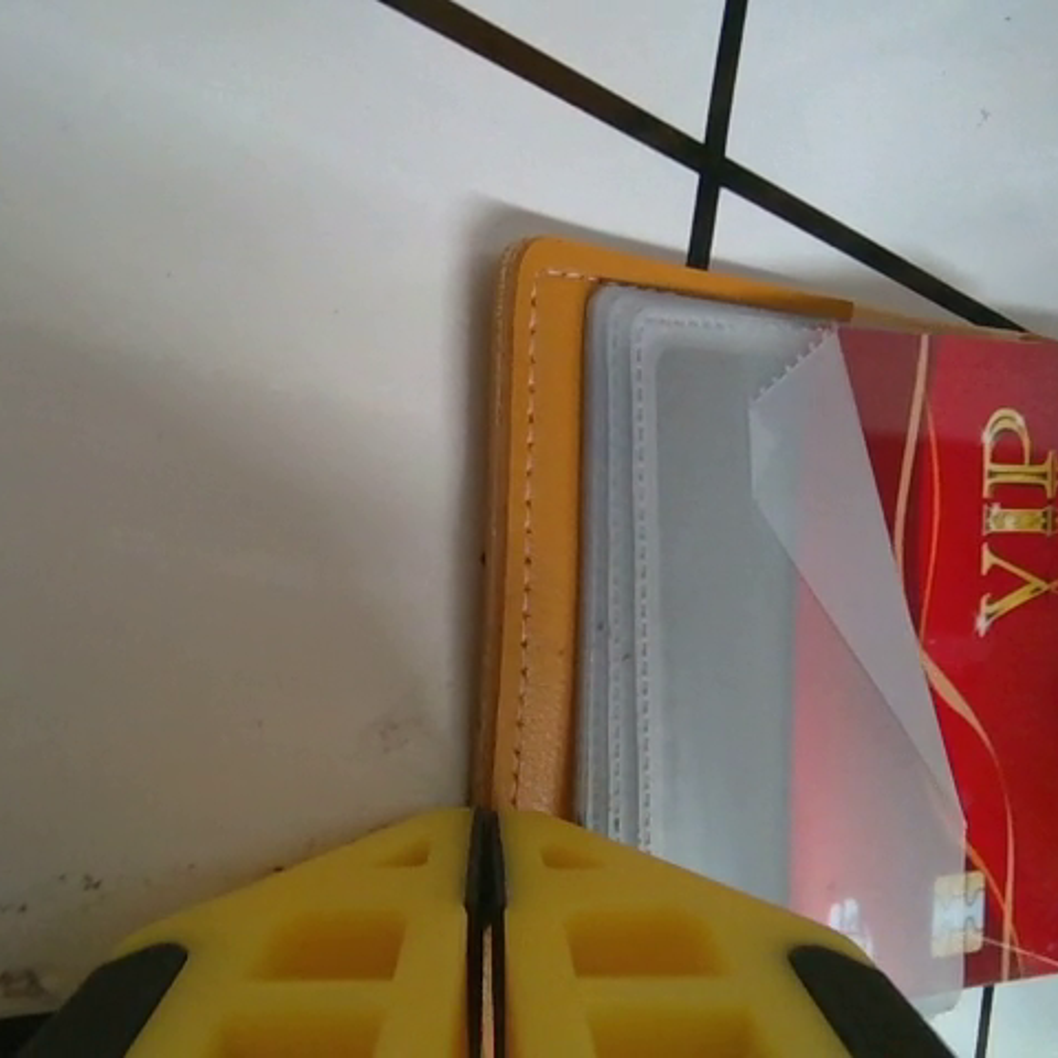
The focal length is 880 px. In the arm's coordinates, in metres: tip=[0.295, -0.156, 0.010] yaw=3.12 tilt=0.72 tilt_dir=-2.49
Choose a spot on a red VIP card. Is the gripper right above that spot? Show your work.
Red VIP card: at (999, 439)
Where the gripper would land: (473, 843)
Gap right in the image ≈ 0.069 m
Gap up in the image ≈ 0.046 m
Image right, in the arm's axes = (cos(yaw), sin(yaw)) = (cos(3.12), sin(3.12)) = (-1.000, 0.022)
Image up, in the arm's axes = (-sin(yaw), cos(yaw)) = (-0.022, -1.000)
Move = gap right × image right + gap up × image up = 0.069 × (-1.000, 0.022) + 0.046 × (-0.022, -1.000) = (-0.070, -0.044) m
New position = tip + move = (0.295, -0.156) + (-0.070, -0.044) = (0.225, -0.200) m
Length of the move = √((-0.070)² + (-0.044)²) = 0.083 m
Lined up (within 0.02 m)? 0.083 ≥ 0.02, so no
